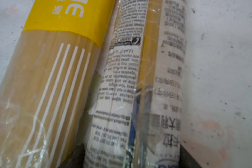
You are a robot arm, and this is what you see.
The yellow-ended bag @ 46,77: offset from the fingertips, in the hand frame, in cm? left 5.9, up 4.8, forward 2.1
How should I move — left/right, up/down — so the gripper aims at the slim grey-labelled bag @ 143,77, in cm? right 1.0, up 5.2
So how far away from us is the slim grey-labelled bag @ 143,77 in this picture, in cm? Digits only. 8.1
